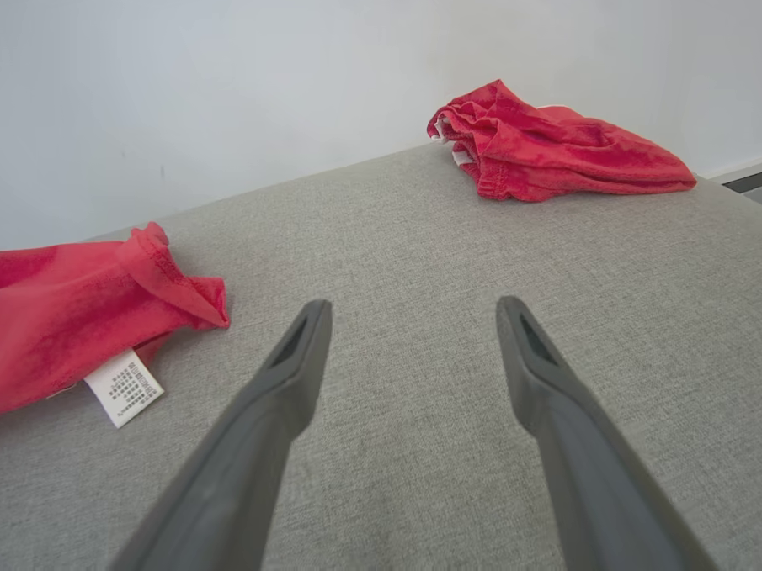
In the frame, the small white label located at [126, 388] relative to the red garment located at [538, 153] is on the left.
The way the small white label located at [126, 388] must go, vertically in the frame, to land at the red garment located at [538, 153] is up.
